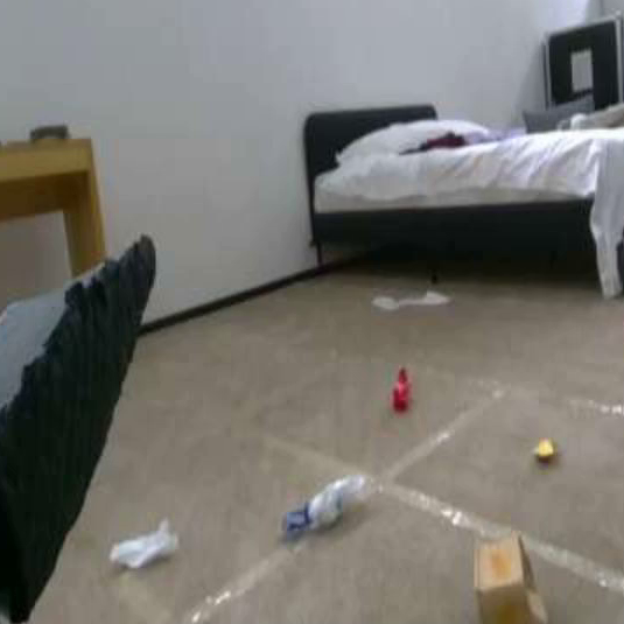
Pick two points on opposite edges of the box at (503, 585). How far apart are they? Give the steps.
Real size ≈ 8.7 cm
Opposite edges: (476, 591), (533, 580)
Size in pixels = √((533 − 476)² + (591 − 580)²) = 58 px
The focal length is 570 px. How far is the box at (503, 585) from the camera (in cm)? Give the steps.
Distance from the camera = focal length × real size ÷ size in pixels = 570 × 8.7 ÷ 58 = 85.5 cm
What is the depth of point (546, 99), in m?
6.05
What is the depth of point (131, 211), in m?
2.96
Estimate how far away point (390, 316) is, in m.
2.68
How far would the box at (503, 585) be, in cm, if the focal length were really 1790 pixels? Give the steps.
Distance from the camera = focal length × real size ÷ size in pixels = 1790 × 8.7 ÷ 58 = 268.5 cm
